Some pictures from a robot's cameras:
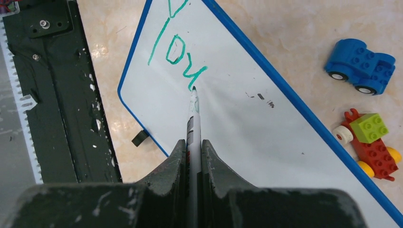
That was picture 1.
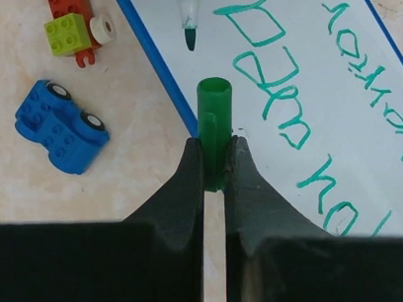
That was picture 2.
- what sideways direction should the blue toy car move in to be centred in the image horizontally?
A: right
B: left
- A
